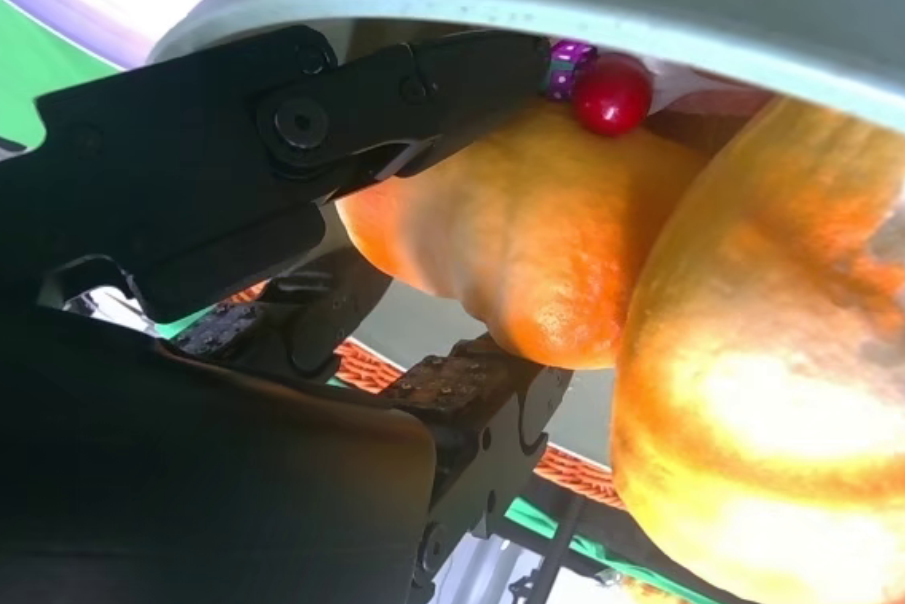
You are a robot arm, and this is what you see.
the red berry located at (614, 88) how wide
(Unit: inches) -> 0.5 inches
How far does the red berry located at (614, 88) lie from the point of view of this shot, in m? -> 0.102 metres
